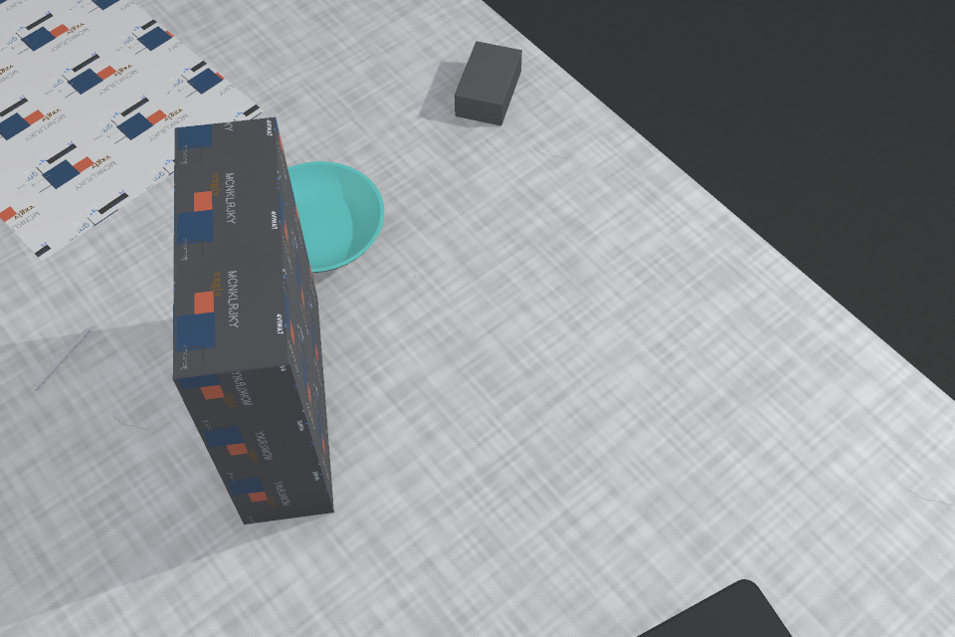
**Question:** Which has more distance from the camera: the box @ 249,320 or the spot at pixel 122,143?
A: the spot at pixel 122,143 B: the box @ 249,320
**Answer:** A: the spot at pixel 122,143

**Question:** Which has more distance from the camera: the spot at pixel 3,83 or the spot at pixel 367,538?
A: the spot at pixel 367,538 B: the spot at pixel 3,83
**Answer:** B: the spot at pixel 3,83

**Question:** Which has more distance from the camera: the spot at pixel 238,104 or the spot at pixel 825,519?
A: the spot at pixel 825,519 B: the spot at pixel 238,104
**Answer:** B: the spot at pixel 238,104

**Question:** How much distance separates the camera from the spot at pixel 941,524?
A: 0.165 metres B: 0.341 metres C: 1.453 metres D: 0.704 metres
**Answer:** D: 0.704 metres

